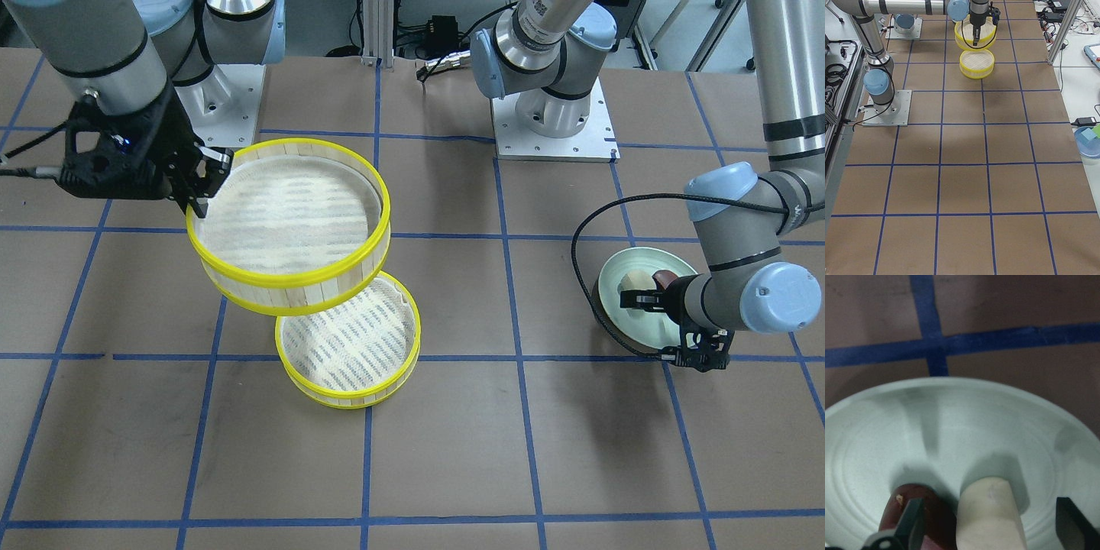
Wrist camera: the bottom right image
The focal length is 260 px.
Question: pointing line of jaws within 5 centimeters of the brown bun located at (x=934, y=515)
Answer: yes

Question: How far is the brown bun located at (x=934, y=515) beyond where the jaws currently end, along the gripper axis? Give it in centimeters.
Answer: about 1.0 centimeters

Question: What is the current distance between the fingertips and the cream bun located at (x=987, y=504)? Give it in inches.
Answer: about 0.2 inches

